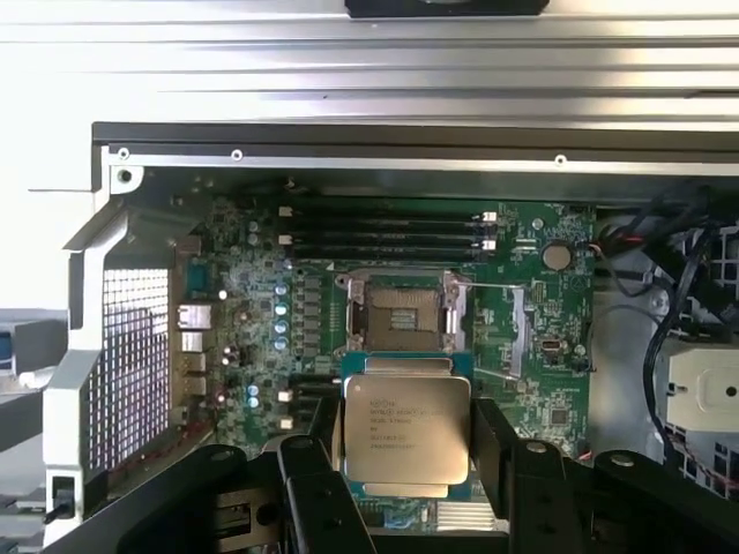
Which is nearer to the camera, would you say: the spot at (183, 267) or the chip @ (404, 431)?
chip @ (404, 431)
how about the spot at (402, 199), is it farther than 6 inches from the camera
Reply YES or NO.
YES
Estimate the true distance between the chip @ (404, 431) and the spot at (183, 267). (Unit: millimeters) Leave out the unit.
249
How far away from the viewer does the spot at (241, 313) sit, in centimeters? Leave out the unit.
34.3
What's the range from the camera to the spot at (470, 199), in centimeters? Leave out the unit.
34.0
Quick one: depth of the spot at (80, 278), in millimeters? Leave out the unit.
216
